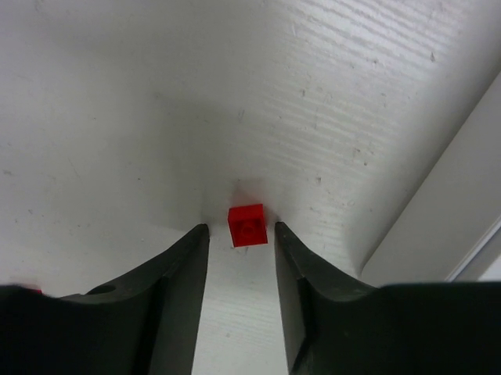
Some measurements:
Give me the width of the red lego, please. I need it in m. Number only. 0.016
Guess how far the red lego is from the lens. I need it in m. Number only. 0.139
